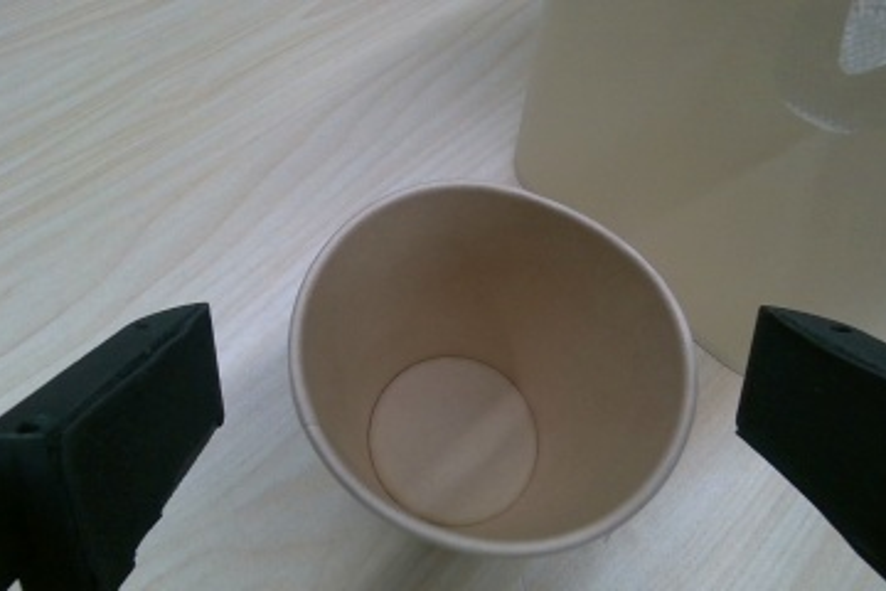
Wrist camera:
Q1. Find the true width of the cup at pixel (x=488, y=370). Tell me briefly.
A1. 7.4cm

